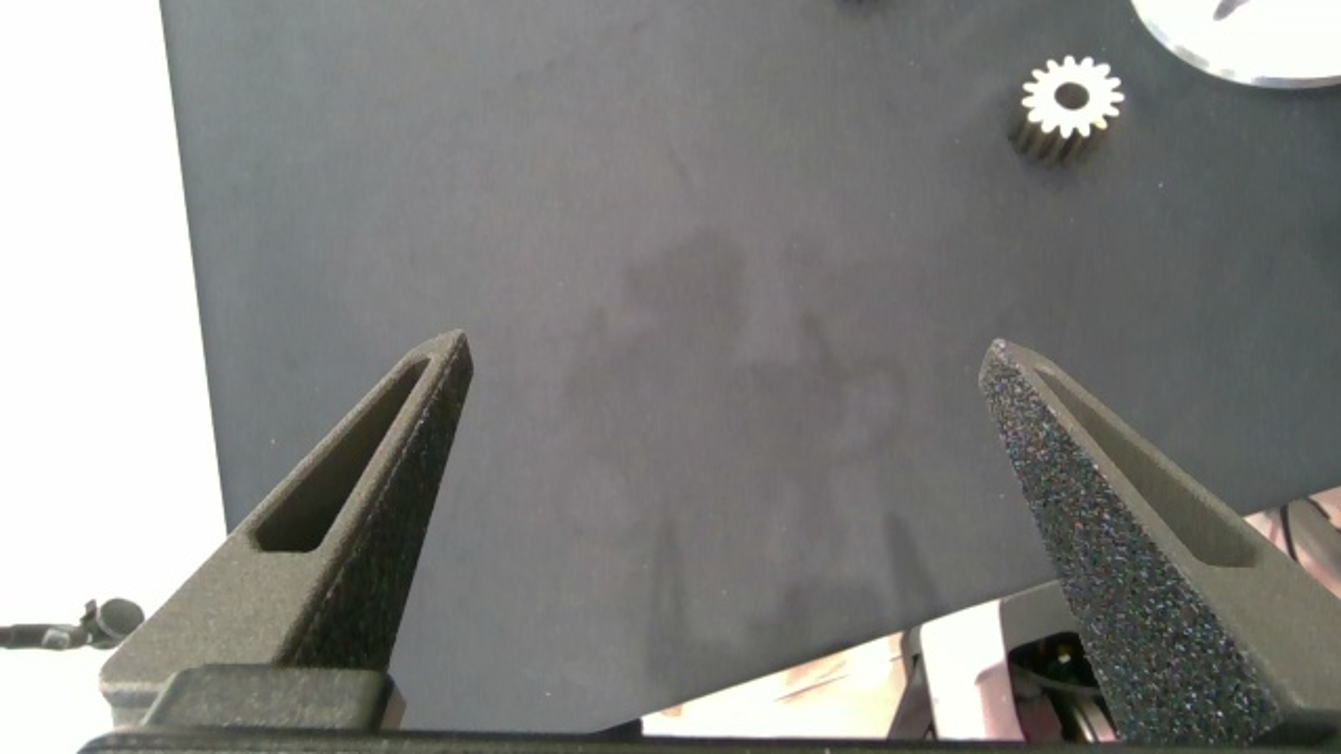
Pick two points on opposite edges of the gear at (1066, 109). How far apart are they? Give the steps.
Physical size ≈ 3.7 cm
Opposite edges: (1022, 97), (1107, 121)
Size in the image = √((1107 − 1022)² + (121 − 97)²) = 88 px
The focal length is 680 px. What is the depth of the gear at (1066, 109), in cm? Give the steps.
Distance from the camera = focal length × physical size / size in the image = 680 × 3.7 / 88 = 28.6 cm
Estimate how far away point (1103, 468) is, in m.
0.090
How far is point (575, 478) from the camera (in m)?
0.329
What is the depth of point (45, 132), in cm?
44.7
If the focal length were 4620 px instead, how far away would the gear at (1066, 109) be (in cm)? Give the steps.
Distance from the camera = focal length × physical size / size in the image = 4620 × 3.7 / 88 = 194.2 cm
